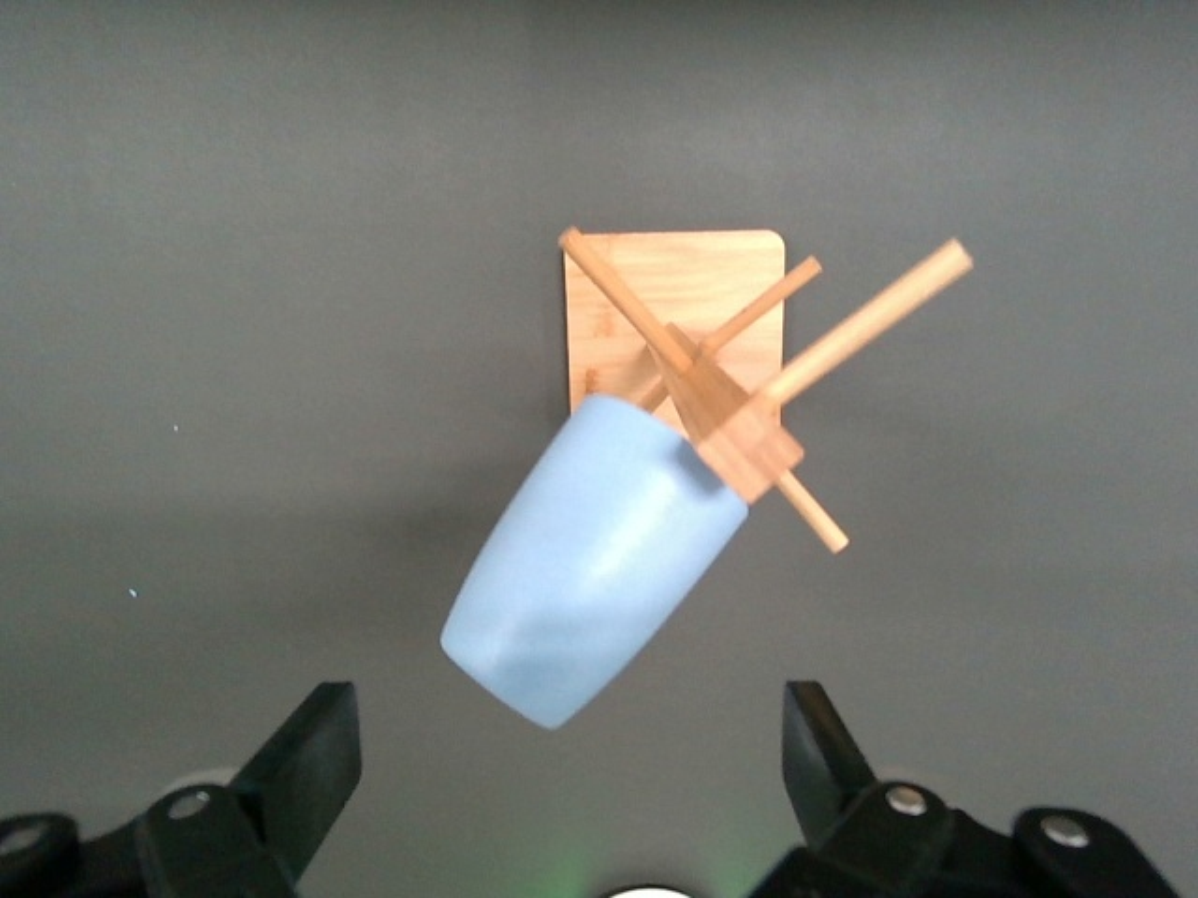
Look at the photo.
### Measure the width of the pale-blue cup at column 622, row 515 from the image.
6.9 centimetres

